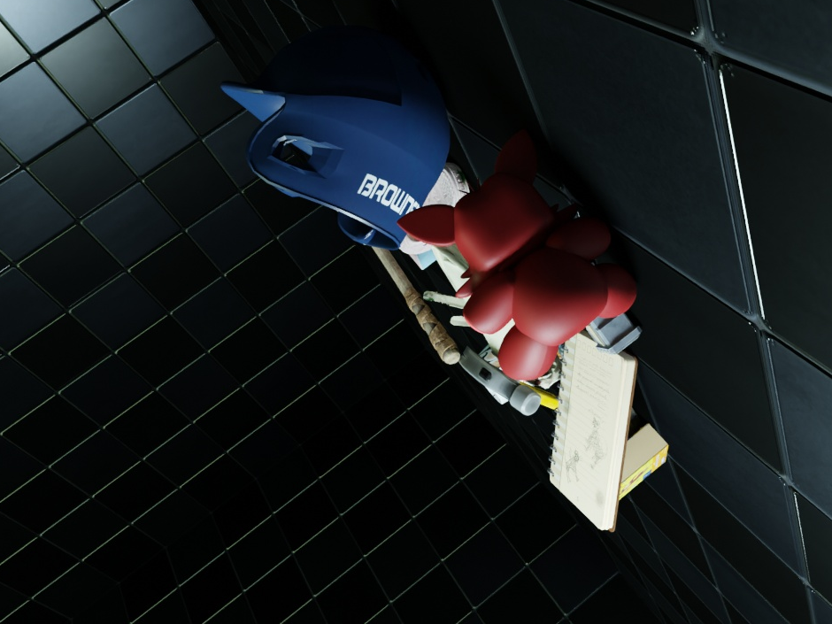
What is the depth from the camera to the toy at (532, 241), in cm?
76.7
